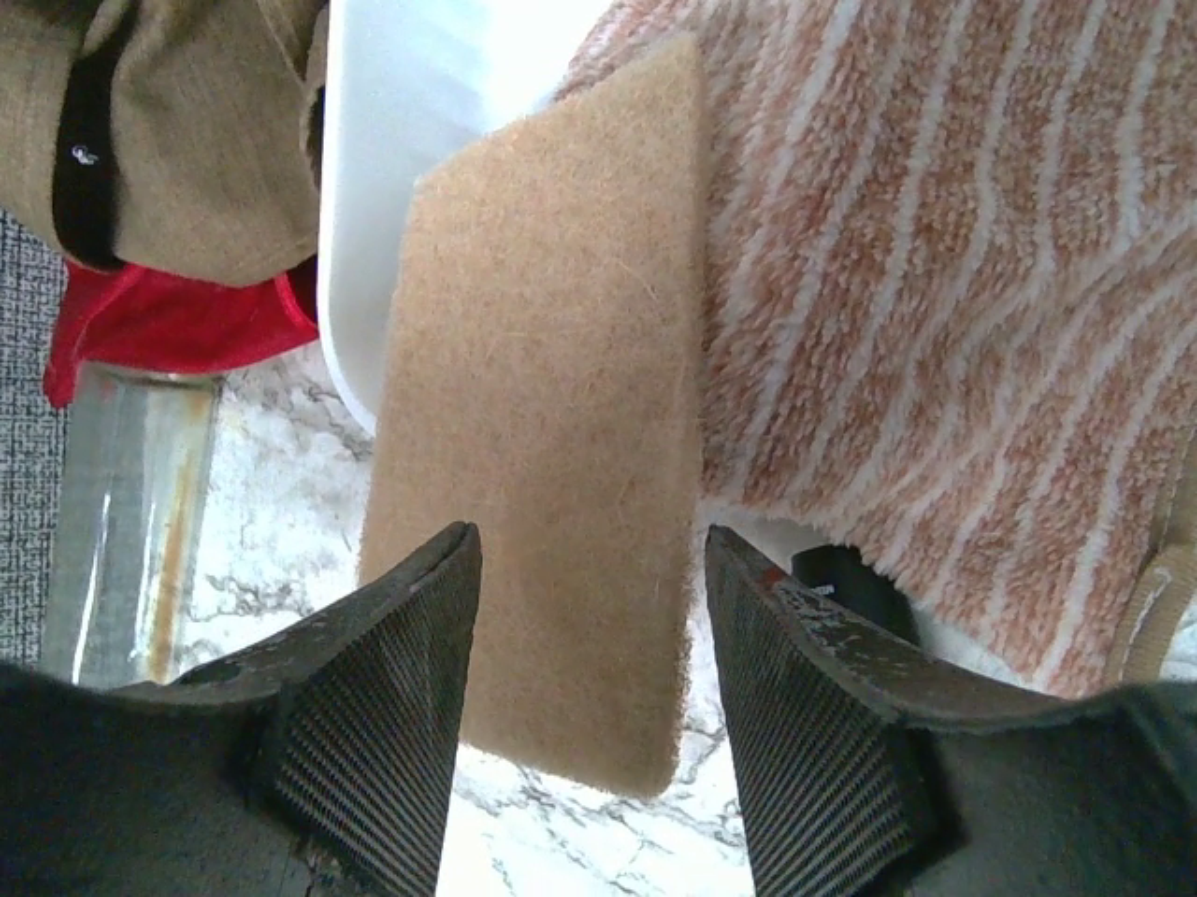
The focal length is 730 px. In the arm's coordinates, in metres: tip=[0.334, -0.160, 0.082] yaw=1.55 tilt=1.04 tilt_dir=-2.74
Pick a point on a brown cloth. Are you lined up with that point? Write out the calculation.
Brown cloth: pixel (537, 421)
Going straight down, the gripper lands at: (568, 538)
Error right in the picture ≈ -0.011 m
Error up in the picture ≈ 0.025 m
Picture right, in the arm's axes = (cos(yaw), sin(yaw)) = (cos(1.55), sin(1.55)) = (0.021, 1.000)
Picture up, in the arm's axes = (-sin(yaw), cos(yaw)) = (-1.000, 0.021)
Move = error right × picture right + error up × picture up = -0.011 × (0.021, 1.000) + 0.025 × (-1.000, 0.021) = (-0.025, -0.010) m
Target = tip + move = (0.334, -0.160) + (-0.025, -0.010) = (0.309, -0.170) m
Distance to move = √((-0.025)² + (-0.010)²) = 0.027 m
Lined up (within 0.02 m)? 0.027 ≥ 0.02, so no
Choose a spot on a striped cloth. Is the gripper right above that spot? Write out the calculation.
Striped cloth: pixel (954, 271)
Going straight down, the gripper lands at: (568, 538)
Error right in the picture ≈ 0.070 m
Error up in the picture ≈ 0.048 m
Picture right, in the arm's axes = (cos(yaw), sin(yaw)) = (cos(1.55), sin(1.55)) = (0.021, 1.000)
Picture up, in the arm's axes = (-sin(yaw), cos(yaw)) = (-1.000, 0.021)
Move = error right × picture right + error up × picture up = 0.070 × (0.021, 1.000) + 0.048 × (-1.000, 0.021) = (-0.047, 0.071) m
Target = tip + move = (0.334, -0.160) + (-0.047, 0.071) = (0.287, -0.089) m
Distance to move = √((-0.047)² + 0.071²) = 0.085 m
Lined up (within 0.02 m)? 0.085 ≥ 0.02, so no
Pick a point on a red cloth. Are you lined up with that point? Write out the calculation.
Red cloth: pixel (143, 318)
Going straight down, the gripper lands at: (568, 538)
Error right in the picture ≈ -0.314 m
Error up in the picture ≈ 0.092 m
Picture right, in the arm's axes = (cos(yaw), sin(yaw)) = (cos(1.55), sin(1.55)) = (0.021, 1.000)
Picture up, in the arm's axes = (-sin(yaw), cos(yaw)) = (-1.000, 0.021)
Move = error right × picture right + error up × picture up = -0.314 × (0.021, 1.000) + 0.092 × (-1.000, 0.021) = (-0.099, -0.312) m
Target = tip + move = (0.334, -0.160) + (-0.099, -0.312) = (0.235, -0.472) m
Distance to move = √((-0.099)² + (-0.312)²) = 0.327 m
Lined up (within 0.02 m)? 0.327 ≥ 0.02, so no
